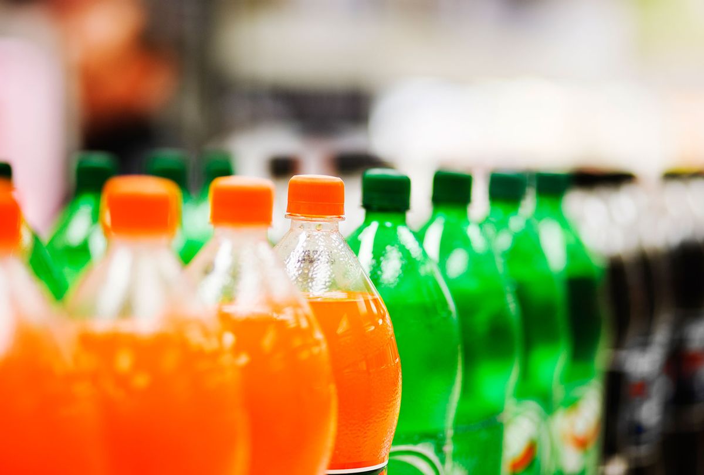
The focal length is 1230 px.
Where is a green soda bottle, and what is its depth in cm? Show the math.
Pixel: (81, 216)
Edges: (66, 279), (98, 152)
Size in pixels = sqrt((98 - 66)^2 + (279 - 152)^2) = 131 px
Physical size: about 9.2 cm
Distance = focal length * physical size / size in pixels = 1230 * 9.2 / 131 = 86.4 cm
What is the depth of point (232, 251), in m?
0.584
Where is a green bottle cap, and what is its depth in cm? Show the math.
Pixel: (385, 190)
Edges: (362, 183), (409, 197)
Size in pixels = sqrt((409 - 362)^2 + (197 - 183)^2) = 49 px
Physical size: about 2.9 cm
Distance = focal length * physical size / size in pixels = 1230 * 2.9 / 49 = 72.8 cm
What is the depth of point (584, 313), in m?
1.098
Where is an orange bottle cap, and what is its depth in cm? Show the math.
Pixel: (141, 206)
Edges: (105, 204), (179, 207)
Size in pixels = sqrt((179 - 105)^2 + (207 - 204)^2) = 74 px
Physical size: about 3.2 cm
Distance = focal length * physical size / size in pixels = 1230 * 3.2 / 74 = 53.2 cm
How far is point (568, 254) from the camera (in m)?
1.069
